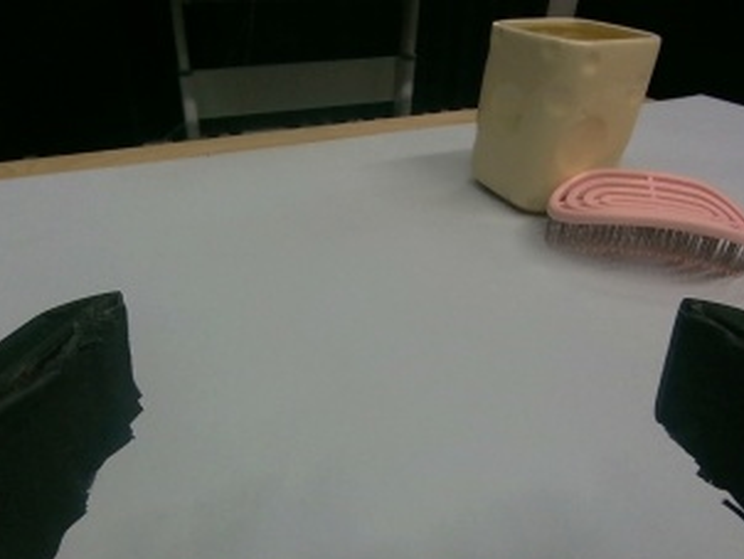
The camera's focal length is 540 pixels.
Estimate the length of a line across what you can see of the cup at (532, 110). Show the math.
Real span ~ 9.9 cm
Endpoints: (479, 101), (631, 128)
Apparent span = sqrt((631 - 479)**2 + (128 - 101)**2) = 154 px
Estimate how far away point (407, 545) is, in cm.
17.2
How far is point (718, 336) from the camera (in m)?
0.076
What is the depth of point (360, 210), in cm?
36.6
